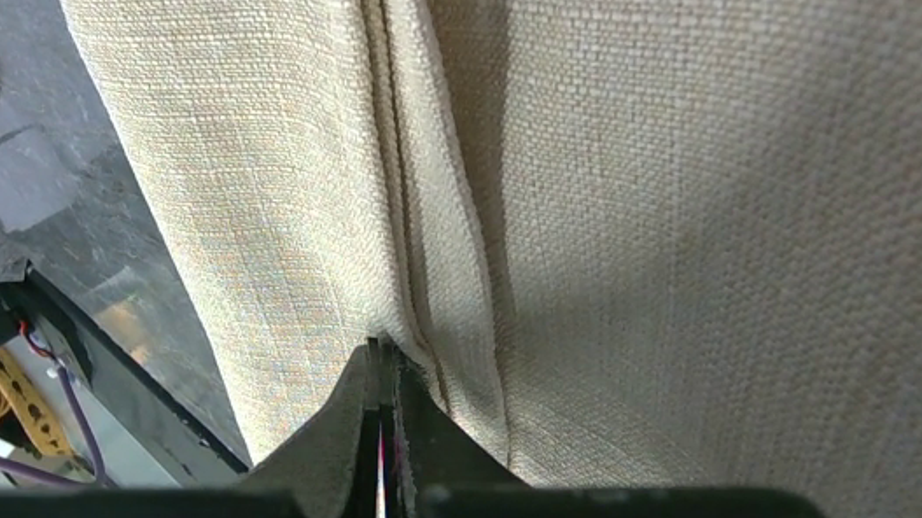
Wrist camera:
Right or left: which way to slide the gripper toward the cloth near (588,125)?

right

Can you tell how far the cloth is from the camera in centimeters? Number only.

8.3

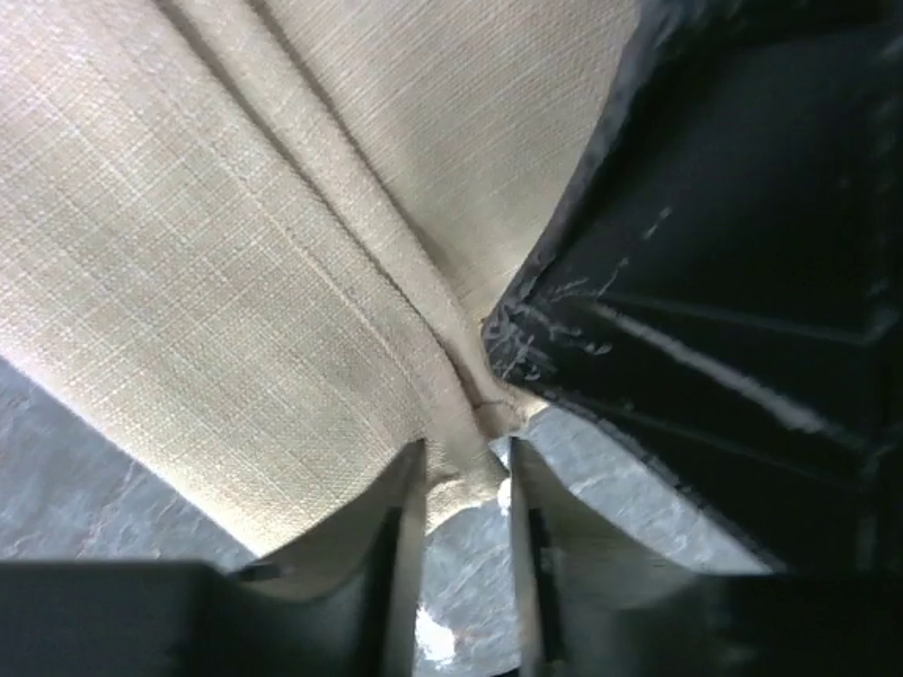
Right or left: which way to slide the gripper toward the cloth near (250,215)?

left

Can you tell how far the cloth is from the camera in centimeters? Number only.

12.1

